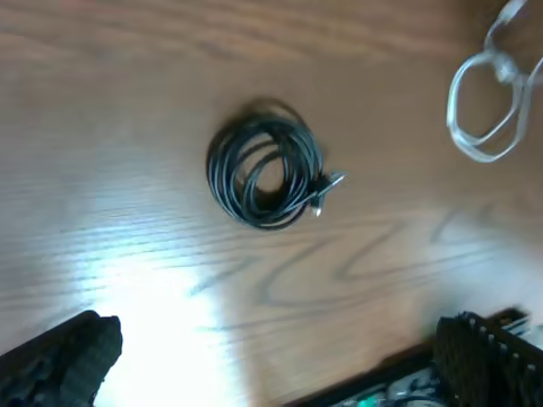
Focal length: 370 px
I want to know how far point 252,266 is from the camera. Approx. 357 millimeters.
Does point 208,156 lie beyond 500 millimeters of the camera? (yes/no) No.
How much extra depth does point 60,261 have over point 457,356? Approx. 190 millimeters.
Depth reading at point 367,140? Approx. 375 millimeters.
